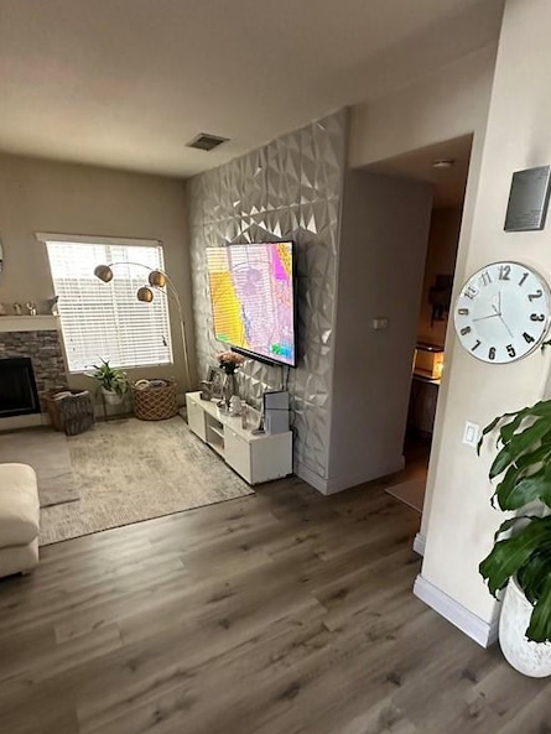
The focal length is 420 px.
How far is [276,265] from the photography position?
3.32 m

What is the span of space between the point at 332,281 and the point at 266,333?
0.88 m

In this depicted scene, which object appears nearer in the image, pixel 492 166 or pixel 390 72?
pixel 492 166

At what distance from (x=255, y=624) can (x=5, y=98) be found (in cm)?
341

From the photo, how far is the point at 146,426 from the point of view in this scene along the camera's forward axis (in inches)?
187

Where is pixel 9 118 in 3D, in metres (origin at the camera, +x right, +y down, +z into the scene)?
(-1.80, -1.65, 3.32)

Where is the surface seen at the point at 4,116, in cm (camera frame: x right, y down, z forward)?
(-182, -165, 330)

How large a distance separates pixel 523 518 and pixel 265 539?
159 centimetres

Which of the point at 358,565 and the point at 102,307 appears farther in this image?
the point at 102,307

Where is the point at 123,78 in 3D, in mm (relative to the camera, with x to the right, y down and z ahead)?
(-783, -1482, 2536)

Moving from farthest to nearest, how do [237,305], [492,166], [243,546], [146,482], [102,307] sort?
1. [102,307]
2. [237,305]
3. [146,482]
4. [243,546]
5. [492,166]

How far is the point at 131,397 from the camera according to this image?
5082 mm

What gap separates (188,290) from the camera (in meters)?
5.50

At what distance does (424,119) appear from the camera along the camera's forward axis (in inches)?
90.6

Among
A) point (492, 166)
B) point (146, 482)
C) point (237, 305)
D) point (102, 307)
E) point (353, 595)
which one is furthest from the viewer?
point (102, 307)

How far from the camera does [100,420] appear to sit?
16.1ft

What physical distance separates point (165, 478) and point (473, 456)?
2540 millimetres

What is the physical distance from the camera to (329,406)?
9.89 feet

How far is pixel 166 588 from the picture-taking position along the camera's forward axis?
2218mm

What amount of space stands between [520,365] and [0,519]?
2.62 m

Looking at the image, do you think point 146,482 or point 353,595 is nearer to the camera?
point 353,595

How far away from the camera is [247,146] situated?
144 inches

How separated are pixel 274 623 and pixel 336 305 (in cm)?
198
